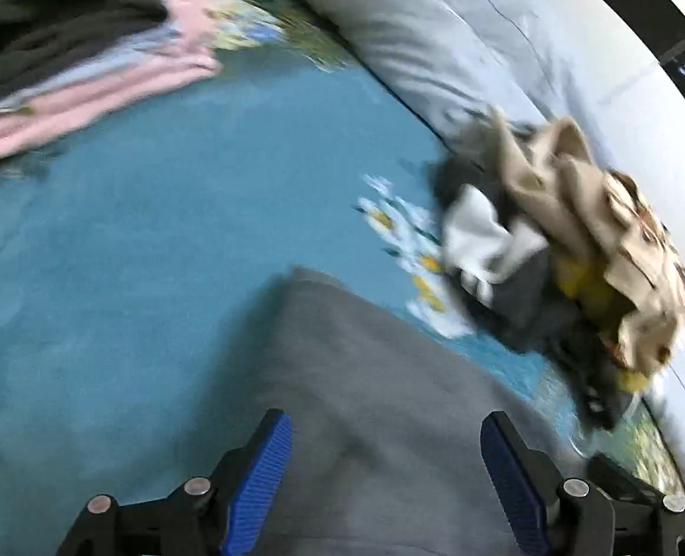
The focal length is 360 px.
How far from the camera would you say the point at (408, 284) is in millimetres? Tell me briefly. Roughly 337 mm.
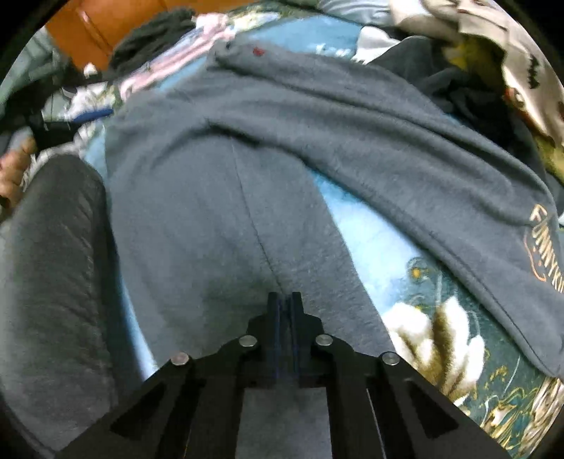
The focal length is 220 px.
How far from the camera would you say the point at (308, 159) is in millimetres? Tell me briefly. Roughly 166 mm.
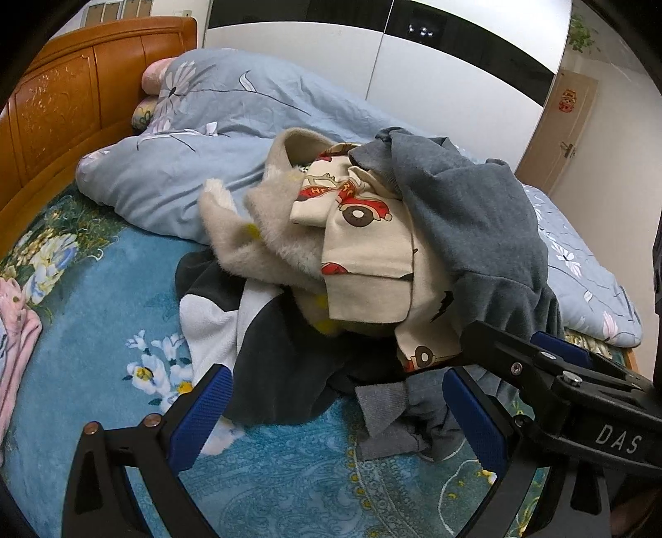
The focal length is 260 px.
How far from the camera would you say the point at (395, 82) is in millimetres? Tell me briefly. Roughly 996 mm.
